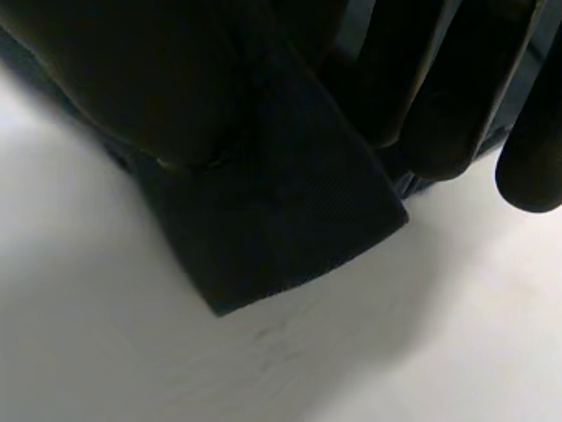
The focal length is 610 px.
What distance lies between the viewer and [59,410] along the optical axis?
0.11 metres

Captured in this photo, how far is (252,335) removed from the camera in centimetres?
13.4

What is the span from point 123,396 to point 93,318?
1.6 centimetres

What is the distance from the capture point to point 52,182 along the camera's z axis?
13.5cm

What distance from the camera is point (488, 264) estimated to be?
185 mm

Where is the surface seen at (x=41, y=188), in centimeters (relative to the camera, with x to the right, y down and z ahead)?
(-4.9, -0.5, 13.3)

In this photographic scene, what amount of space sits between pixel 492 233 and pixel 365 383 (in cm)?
8.2

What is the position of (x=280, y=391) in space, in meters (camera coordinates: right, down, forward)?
(0.000, 0.038, 0.129)

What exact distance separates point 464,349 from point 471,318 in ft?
0.04

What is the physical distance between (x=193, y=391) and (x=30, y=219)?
47 millimetres

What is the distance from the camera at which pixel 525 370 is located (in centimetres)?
16.6

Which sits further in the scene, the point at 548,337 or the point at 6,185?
the point at 548,337

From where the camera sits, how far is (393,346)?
14.9 cm

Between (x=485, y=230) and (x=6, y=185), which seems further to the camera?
(x=485, y=230)

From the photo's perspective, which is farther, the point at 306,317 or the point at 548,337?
the point at 548,337

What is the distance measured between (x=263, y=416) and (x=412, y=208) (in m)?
0.09

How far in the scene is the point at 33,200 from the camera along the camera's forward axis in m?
0.13

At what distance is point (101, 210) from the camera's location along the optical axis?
13.6 centimetres

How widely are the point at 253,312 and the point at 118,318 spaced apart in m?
0.03

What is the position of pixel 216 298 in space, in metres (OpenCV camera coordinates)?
(-0.013, 0.019, 0.133)

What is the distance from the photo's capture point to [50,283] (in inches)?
4.80
